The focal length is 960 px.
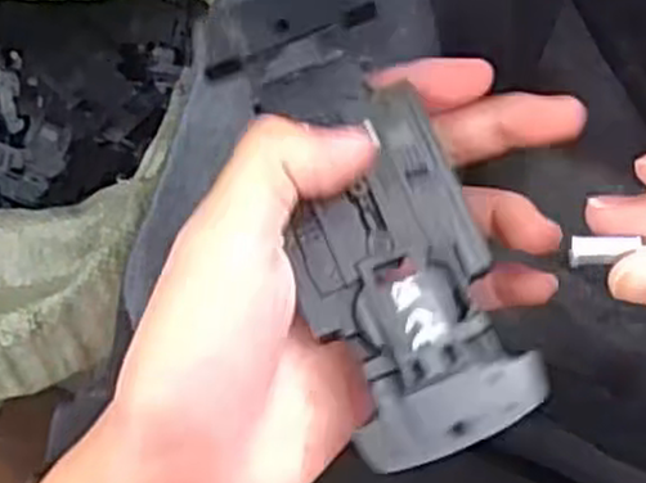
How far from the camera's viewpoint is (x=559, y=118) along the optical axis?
0.773 feet

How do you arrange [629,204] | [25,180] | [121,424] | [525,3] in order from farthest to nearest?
[25,180] > [525,3] > [121,424] > [629,204]

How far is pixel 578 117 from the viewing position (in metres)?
0.23

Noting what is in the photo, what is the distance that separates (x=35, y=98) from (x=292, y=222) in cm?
48.6

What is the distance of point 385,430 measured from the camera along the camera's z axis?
0.23 m

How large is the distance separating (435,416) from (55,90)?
1.629 ft

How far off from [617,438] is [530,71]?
15.1 centimetres

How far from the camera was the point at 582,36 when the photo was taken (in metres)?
0.41

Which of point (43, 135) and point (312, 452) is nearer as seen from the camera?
point (312, 452)

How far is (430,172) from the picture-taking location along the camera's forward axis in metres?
0.24

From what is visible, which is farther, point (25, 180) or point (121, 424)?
point (25, 180)

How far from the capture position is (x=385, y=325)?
230 mm

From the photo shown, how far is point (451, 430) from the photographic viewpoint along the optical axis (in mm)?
233

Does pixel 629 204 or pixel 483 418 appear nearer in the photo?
pixel 629 204

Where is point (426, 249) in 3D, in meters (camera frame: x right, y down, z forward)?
(0.025, 0.002, 0.234)

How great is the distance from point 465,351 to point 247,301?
54mm

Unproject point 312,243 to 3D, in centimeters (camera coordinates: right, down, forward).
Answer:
(-0.3, 0.0, 23.4)

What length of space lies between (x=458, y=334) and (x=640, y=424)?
5.48 inches

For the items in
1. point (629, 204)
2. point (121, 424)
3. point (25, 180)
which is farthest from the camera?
point (25, 180)

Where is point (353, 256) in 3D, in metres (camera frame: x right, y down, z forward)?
(0.007, 0.004, 0.233)

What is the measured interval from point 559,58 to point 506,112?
0.574ft

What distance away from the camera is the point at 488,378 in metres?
0.24

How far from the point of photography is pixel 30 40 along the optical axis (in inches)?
25.54
